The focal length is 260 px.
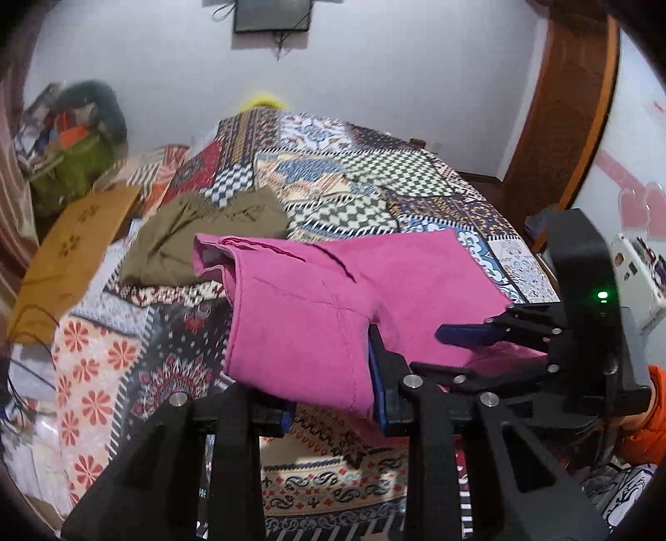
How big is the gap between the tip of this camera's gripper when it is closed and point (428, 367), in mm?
77

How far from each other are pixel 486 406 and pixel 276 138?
678 mm

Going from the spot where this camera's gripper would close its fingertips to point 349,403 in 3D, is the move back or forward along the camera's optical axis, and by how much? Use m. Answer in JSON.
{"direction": "back", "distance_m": 0.052}

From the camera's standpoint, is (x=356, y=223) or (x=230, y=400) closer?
(x=230, y=400)

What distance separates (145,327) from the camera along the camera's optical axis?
0.238m

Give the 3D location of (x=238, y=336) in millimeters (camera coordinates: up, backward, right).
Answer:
(-20, -71, -29)

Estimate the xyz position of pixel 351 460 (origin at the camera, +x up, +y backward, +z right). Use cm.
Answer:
(-11.9, -12.6, 1.1)

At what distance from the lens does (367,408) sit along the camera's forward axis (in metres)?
0.080

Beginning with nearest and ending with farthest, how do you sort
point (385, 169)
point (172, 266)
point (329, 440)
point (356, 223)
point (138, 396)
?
point (329, 440)
point (138, 396)
point (172, 266)
point (356, 223)
point (385, 169)

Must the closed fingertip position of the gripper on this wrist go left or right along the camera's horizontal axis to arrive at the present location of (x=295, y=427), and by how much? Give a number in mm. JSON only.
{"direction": "left", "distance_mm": 26}

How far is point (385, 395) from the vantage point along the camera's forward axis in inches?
2.90

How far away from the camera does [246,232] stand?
1.151 ft

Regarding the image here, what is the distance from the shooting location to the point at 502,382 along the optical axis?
11.2 cm

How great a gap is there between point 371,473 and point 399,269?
0.213 m

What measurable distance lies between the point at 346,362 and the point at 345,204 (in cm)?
33.1

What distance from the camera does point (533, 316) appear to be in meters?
0.155

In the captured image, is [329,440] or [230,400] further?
[329,440]

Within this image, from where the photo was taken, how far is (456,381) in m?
0.133

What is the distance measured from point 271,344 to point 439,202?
521mm

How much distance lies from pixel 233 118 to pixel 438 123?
5.086ft

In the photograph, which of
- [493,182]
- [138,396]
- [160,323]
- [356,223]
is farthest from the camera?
[493,182]

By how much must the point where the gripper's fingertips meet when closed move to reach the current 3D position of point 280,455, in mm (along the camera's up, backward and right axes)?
(-87, -2, -35)

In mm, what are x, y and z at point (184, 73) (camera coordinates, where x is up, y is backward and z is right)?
(1084, -925, -834)

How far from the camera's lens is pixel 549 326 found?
131 mm

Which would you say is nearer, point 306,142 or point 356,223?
point 356,223

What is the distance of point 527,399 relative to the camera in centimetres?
8.9

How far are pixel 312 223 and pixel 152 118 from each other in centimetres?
151.2
